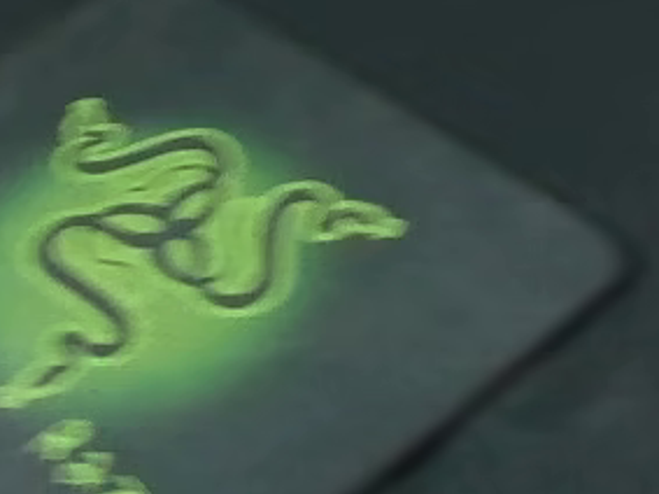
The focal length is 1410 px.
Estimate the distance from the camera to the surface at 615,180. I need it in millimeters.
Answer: 511 millimetres
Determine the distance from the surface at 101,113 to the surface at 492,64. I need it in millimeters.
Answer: 156 millimetres
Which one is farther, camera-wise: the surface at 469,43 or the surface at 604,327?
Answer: The surface at 469,43
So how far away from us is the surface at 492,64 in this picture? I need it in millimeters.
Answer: 562 millimetres
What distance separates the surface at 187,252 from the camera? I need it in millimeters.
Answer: 510 millimetres
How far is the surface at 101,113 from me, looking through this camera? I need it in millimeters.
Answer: 569 millimetres
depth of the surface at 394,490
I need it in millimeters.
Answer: 434 millimetres
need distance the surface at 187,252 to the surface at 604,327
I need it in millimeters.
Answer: 148 millimetres
